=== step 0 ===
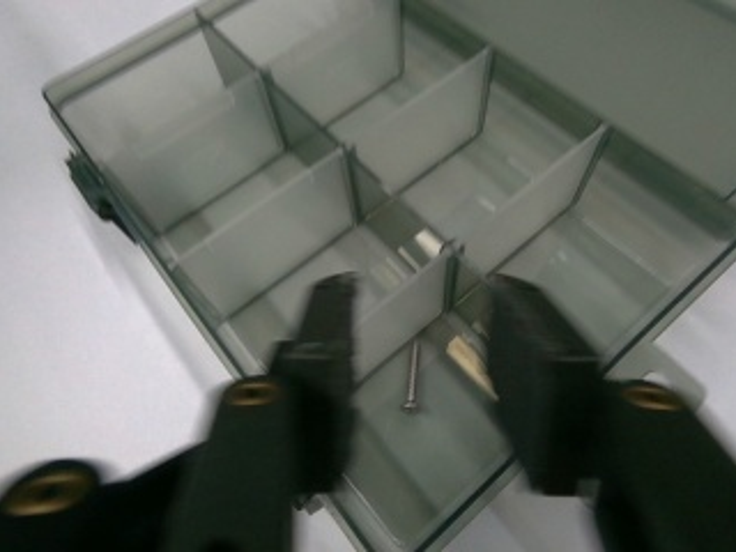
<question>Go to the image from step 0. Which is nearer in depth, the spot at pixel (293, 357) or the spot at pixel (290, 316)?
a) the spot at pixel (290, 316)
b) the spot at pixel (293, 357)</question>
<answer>b)</answer>
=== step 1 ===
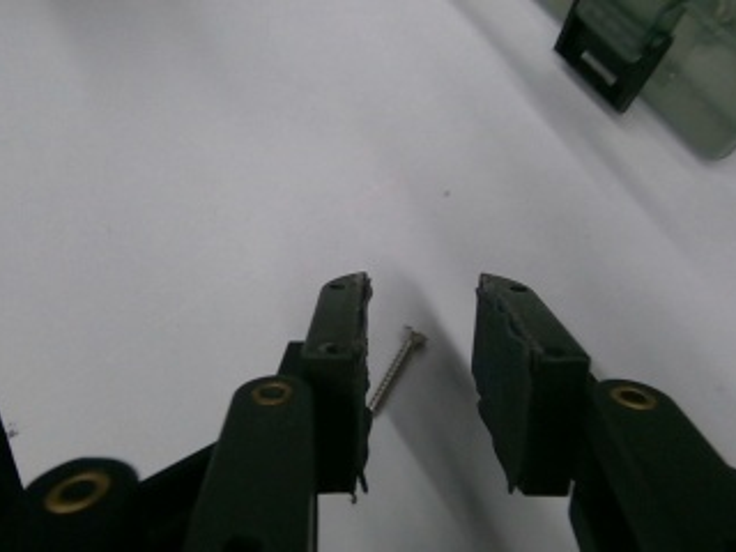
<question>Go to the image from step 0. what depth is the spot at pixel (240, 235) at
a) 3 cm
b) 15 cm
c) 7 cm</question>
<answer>b)</answer>
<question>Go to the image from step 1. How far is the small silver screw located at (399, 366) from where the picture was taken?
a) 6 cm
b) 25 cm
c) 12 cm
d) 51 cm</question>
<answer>c)</answer>
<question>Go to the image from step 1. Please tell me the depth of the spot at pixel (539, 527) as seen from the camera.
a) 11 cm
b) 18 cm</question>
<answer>a)</answer>
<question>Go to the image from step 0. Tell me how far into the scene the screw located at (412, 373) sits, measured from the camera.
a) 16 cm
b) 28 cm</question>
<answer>a)</answer>
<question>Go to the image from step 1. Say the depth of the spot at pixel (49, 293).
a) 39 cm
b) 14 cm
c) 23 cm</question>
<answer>b)</answer>
